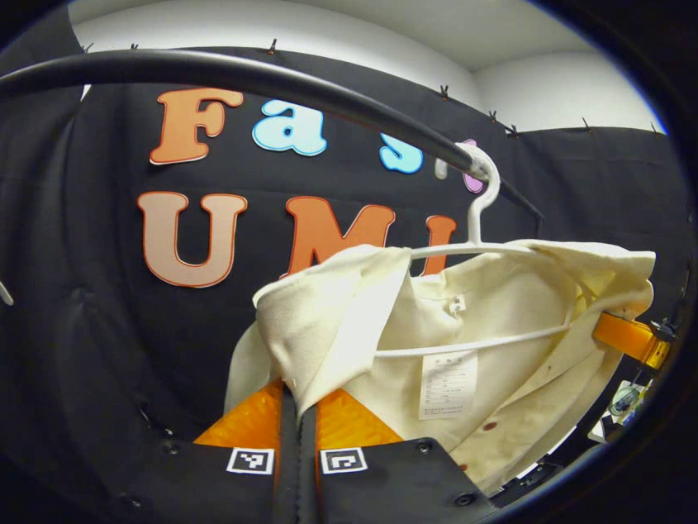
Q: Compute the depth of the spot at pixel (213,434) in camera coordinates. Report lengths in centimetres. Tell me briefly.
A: The spot at pixel (213,434) appears at a camera distance of 7.1 cm.
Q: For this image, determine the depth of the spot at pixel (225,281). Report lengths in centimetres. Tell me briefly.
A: In this image, the depth of the spot at pixel (225,281) is roughly 75.1 cm.
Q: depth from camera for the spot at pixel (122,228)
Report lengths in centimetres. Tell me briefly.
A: From the viewpoint of this photo, the spot at pixel (122,228) is 60.0 cm away.
